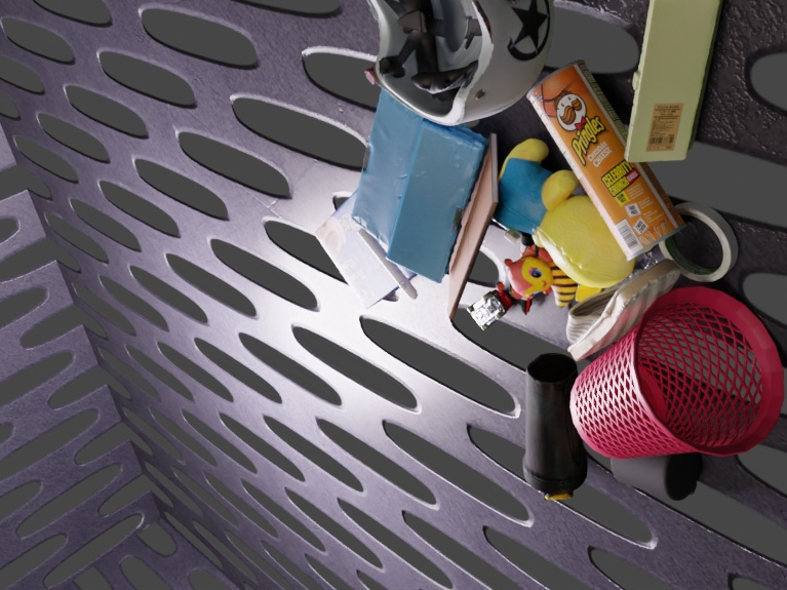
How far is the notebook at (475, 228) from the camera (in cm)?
122.8
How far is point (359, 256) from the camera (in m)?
1.433
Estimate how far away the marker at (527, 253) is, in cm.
128.9
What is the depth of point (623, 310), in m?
1.068
